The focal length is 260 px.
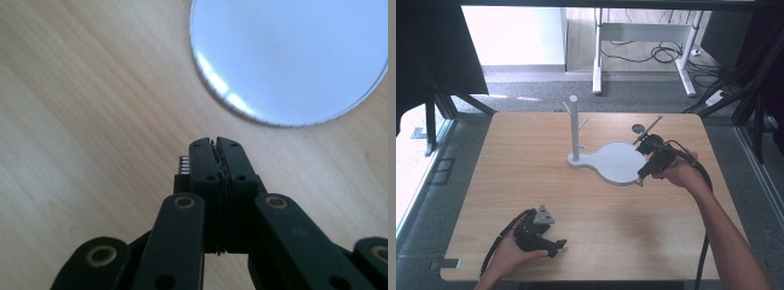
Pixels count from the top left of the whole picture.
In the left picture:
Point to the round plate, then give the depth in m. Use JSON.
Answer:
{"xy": [303, 55], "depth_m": 0.219}

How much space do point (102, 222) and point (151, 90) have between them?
123mm

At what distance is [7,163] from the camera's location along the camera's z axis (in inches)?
9.19

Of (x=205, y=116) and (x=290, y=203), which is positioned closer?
(x=290, y=203)

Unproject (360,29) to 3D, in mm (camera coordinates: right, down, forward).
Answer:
(139, -97, 219)

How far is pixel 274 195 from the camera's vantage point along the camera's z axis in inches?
3.09

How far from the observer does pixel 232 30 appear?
0.220 meters

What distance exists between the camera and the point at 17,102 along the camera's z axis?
0.767 feet

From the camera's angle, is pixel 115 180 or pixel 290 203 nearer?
pixel 290 203

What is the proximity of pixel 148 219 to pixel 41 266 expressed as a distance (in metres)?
0.105

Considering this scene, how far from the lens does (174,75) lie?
0.751ft

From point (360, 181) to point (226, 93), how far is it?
5.36 inches

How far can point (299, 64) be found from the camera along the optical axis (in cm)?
21.8

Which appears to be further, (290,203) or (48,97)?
(48,97)

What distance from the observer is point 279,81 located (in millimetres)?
218

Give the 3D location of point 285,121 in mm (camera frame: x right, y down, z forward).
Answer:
(75, -19, 216)

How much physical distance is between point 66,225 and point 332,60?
10.58 inches

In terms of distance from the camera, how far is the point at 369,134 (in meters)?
0.223
